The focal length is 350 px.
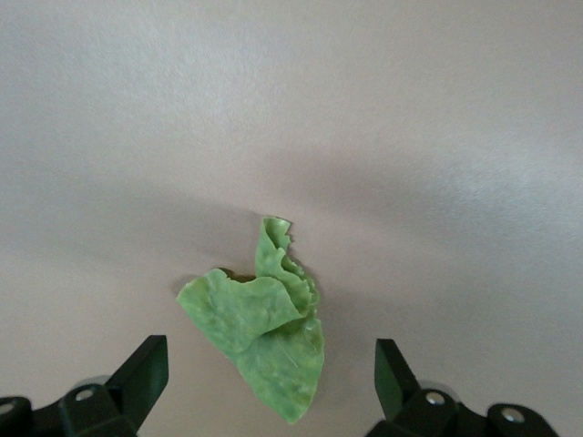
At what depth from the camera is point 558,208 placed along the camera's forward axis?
0.219 m

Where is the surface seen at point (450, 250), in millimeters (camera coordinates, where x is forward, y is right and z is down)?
(229, 101, 18)

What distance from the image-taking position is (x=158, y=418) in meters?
0.271

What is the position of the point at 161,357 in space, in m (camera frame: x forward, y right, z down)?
(0.144, -0.055, 0.055)

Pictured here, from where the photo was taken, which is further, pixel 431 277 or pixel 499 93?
pixel 431 277

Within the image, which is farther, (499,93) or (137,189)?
(137,189)

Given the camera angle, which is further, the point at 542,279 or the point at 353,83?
the point at 542,279

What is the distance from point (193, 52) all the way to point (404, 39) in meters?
0.123

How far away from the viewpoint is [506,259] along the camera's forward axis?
0.228m

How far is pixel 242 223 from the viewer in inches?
9.10

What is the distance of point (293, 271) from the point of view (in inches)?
9.04

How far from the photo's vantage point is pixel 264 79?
0.685 feet

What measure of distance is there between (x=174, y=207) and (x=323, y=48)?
0.440ft

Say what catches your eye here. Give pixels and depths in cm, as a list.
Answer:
- lettuce (265,322): 23.1 cm

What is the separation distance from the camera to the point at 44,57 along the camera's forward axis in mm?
211

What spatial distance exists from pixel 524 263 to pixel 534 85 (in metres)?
0.110

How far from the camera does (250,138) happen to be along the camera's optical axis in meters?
0.218

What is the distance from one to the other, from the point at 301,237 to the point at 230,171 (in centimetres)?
6.2
